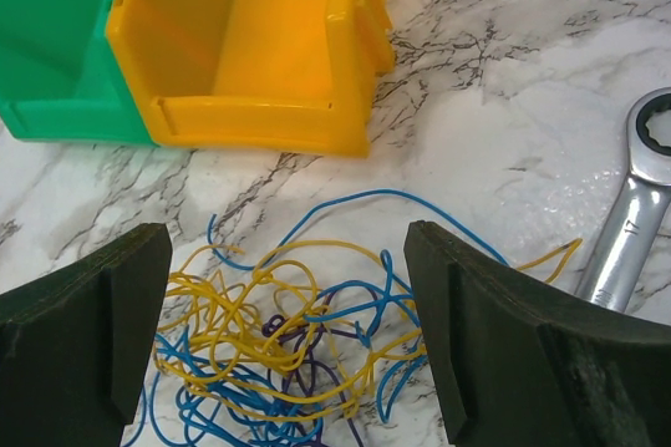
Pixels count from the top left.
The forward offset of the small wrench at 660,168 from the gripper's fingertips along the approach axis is 3.8 cm.
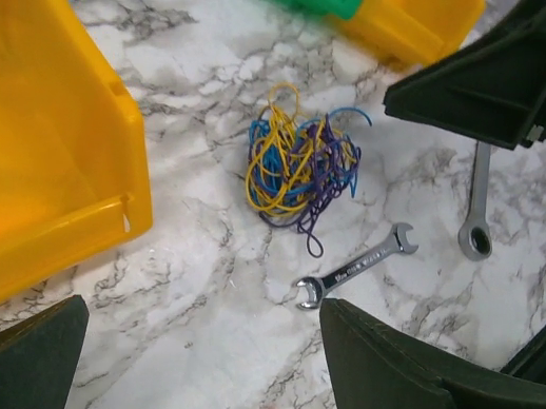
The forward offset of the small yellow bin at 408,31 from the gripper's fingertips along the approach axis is 33.4 cm.
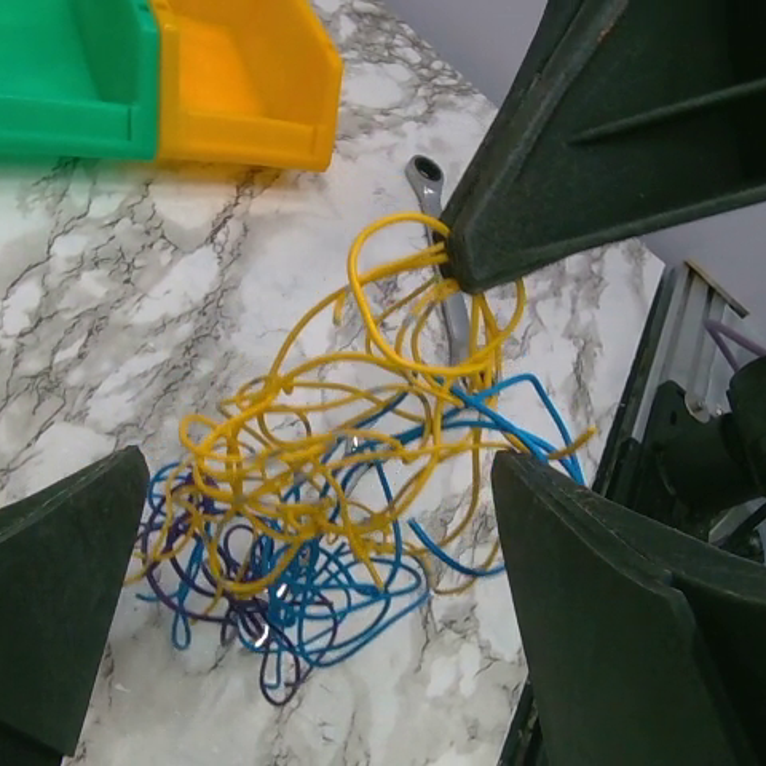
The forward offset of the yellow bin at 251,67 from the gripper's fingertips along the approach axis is 40.4 cm.
